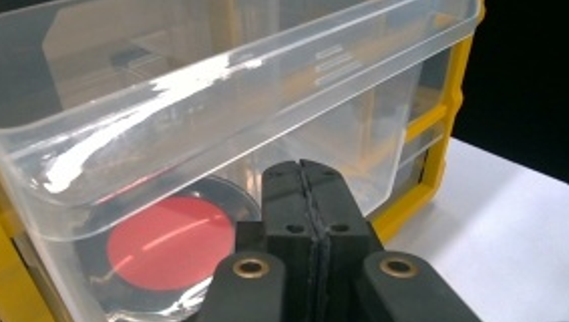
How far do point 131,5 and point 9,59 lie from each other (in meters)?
0.04

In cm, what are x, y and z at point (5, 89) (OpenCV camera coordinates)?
(-9.1, -2.3, 13.6)

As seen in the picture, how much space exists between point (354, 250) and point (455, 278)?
35.9 centimetres

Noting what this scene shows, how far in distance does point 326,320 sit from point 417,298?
2.4 centimetres

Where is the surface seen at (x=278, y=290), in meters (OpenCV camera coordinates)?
(-0.001, 0.021, 0.069)

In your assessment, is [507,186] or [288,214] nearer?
[288,214]

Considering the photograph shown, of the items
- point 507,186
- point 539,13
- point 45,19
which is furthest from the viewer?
point 539,13

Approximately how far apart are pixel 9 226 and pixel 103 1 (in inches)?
3.52

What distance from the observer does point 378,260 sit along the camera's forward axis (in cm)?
7.7

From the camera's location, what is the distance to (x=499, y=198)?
490 mm

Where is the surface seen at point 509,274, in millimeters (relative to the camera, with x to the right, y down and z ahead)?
(203, 103, 407)

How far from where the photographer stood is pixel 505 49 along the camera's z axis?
2.993 ft

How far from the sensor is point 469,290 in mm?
391

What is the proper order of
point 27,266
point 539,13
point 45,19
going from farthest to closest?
point 539,13 → point 27,266 → point 45,19

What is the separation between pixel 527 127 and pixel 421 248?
2.135 ft

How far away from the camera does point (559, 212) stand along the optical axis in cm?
47.2

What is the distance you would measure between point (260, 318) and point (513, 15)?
975 mm

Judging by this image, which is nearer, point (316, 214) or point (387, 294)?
point (387, 294)

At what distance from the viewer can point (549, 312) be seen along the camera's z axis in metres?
0.38

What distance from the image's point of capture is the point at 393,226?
43.0cm

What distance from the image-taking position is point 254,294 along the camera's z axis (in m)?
0.07

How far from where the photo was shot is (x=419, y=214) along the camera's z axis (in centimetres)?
47.0

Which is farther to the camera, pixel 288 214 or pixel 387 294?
pixel 288 214
